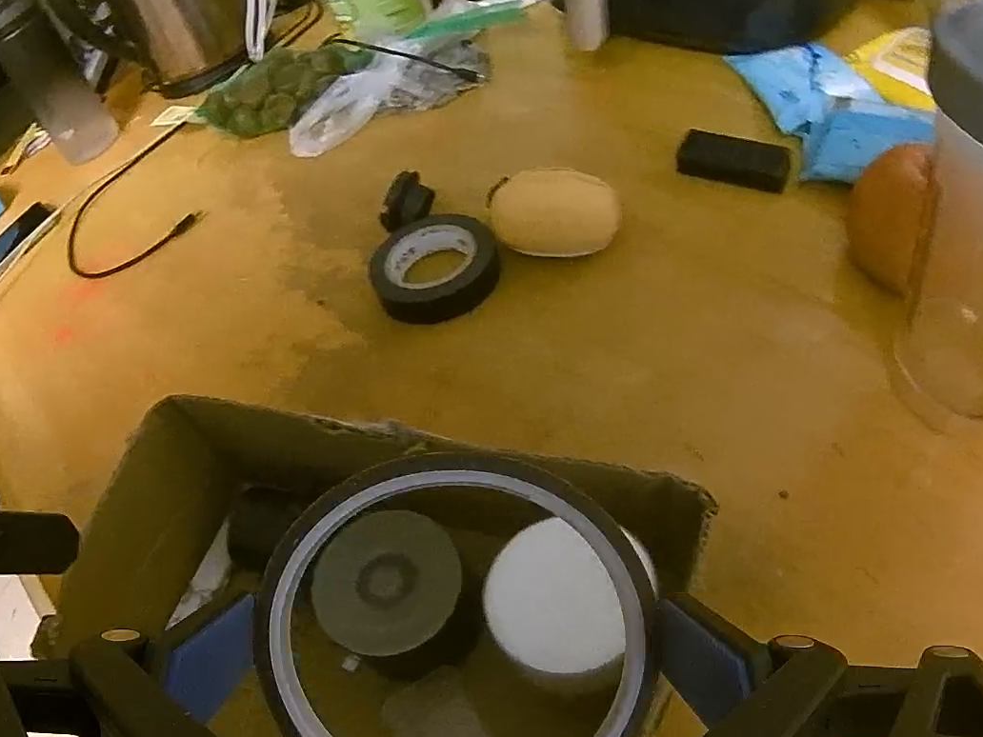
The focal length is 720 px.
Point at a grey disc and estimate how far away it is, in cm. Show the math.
Location: (386, 584)
Opposite edges: (313, 607), (460, 558)
Size in the image = √((460 − 313)² + (607 − 558)²) = 155 px
True size ≈ 5.9 cm
Distance from the camera = focal length × true size / size in the image = 720 × 5.9 / 155 = 27.4 cm
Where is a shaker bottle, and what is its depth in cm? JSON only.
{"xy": [21, 33], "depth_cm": 54.3}
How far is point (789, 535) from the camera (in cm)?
26.8
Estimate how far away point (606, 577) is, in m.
0.210
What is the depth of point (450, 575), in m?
0.252
